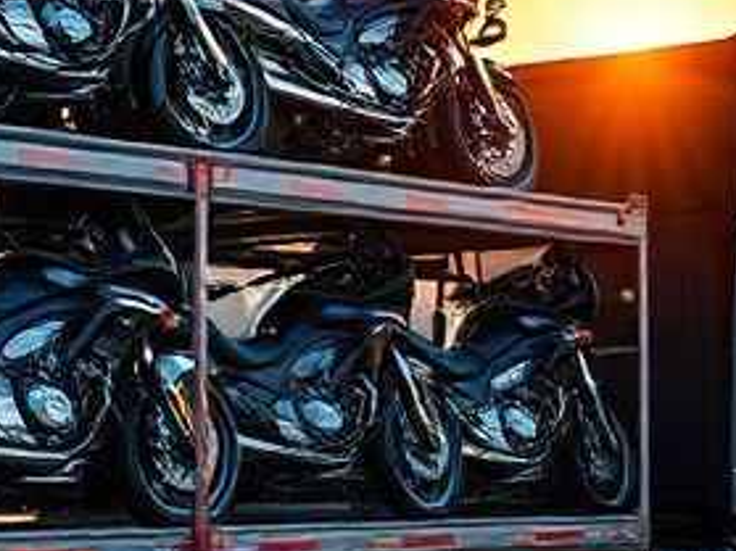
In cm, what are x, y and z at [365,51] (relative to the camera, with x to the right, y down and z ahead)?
(-1, -119, 1520)

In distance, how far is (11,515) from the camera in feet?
43.7

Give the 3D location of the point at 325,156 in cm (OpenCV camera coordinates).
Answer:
(-22, -63, 1518)

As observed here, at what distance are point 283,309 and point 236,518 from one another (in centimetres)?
129

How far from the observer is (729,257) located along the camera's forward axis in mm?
16731

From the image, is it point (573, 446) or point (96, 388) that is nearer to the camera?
point (96, 388)

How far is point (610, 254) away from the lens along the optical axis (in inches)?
659

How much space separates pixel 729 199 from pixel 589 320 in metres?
1.08

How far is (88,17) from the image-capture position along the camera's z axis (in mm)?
13035

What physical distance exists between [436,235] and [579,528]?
1767 millimetres

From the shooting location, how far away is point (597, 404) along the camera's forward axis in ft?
53.8

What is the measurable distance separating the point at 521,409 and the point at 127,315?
3.77m

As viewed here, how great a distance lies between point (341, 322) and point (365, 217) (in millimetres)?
773

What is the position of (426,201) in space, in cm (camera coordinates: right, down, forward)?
(29, -37, 1439)

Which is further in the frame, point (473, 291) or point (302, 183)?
point (473, 291)

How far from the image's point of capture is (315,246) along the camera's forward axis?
15.8 metres

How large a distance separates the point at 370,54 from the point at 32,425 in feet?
12.3

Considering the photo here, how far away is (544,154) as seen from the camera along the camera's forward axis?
56.6 ft

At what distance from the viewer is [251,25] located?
14367 mm

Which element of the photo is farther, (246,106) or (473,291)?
(473,291)

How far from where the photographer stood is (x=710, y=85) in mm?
16795
